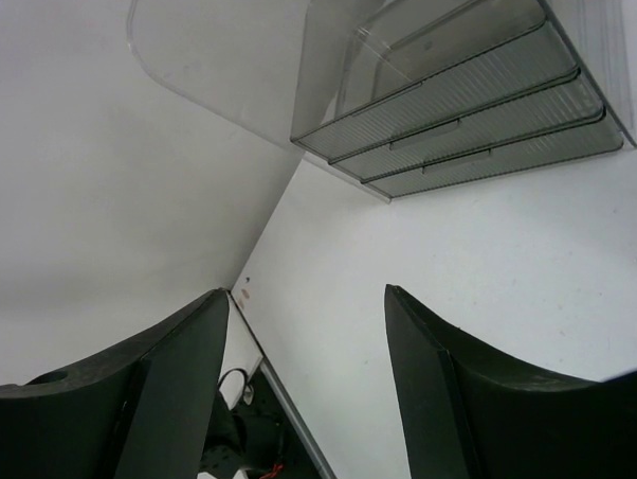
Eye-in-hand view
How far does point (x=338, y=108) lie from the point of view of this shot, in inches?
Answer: 17.0in.
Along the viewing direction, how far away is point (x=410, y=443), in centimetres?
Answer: 11.0cm.
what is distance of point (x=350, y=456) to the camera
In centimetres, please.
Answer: 42.9cm.
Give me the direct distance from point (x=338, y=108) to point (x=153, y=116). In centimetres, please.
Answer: 30.1cm.
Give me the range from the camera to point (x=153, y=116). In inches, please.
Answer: 23.3in.
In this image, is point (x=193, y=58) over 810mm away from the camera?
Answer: No.
